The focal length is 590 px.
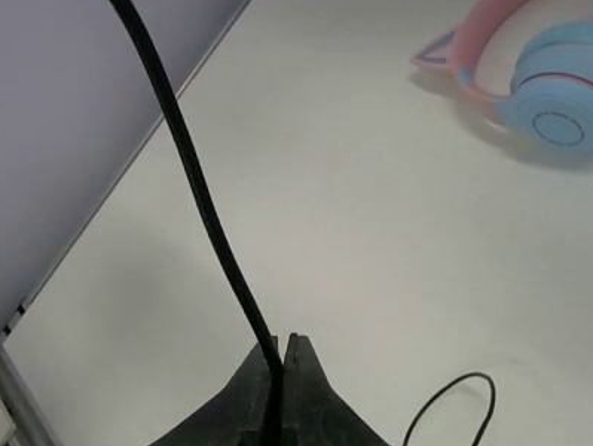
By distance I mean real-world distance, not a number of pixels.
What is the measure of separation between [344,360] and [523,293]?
13.4cm

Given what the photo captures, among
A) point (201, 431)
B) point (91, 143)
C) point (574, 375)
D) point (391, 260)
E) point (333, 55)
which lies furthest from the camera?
point (91, 143)

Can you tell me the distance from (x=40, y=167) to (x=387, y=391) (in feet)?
1.65

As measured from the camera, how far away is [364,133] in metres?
0.52

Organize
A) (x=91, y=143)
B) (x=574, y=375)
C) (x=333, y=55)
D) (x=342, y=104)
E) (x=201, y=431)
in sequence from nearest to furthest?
1. (x=201, y=431)
2. (x=574, y=375)
3. (x=342, y=104)
4. (x=333, y=55)
5. (x=91, y=143)

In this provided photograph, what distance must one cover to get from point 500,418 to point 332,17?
43.3 centimetres

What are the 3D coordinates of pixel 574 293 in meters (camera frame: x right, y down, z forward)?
(0.173, 0.044, 0.359)

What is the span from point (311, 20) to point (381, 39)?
0.10 m

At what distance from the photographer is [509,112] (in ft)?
1.30

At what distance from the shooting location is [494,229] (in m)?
0.41

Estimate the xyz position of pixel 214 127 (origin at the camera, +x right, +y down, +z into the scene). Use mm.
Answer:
(-87, -101, 636)

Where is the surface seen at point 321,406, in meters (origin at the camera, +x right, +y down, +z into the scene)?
(0.004, 0.030, 0.093)

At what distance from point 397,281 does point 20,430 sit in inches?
16.62

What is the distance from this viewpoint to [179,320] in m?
0.53

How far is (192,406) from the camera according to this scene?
0.48 metres

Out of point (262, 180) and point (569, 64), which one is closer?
point (569, 64)

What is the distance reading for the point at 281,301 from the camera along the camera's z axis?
0.48m

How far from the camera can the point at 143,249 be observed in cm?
60.9

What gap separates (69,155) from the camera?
713 millimetres

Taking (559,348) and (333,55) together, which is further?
(333,55)

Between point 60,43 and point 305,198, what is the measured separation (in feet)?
1.15

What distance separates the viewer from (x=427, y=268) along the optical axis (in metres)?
0.42

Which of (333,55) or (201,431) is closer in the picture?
(201,431)
